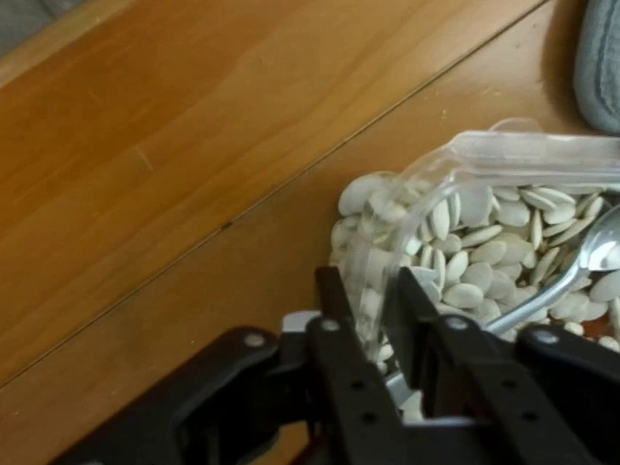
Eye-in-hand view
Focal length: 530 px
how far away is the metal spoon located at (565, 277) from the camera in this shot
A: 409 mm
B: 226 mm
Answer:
B: 226 mm
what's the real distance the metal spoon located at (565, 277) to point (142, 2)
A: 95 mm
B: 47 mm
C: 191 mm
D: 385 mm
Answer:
C: 191 mm
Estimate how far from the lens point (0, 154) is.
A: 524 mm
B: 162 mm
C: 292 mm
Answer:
B: 162 mm
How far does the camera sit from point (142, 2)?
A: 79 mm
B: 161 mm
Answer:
B: 161 mm
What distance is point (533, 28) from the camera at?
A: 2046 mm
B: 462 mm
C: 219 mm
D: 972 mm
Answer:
C: 219 mm
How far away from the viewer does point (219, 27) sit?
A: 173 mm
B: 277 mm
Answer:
A: 173 mm
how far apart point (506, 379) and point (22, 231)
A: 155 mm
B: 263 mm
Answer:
A: 155 mm
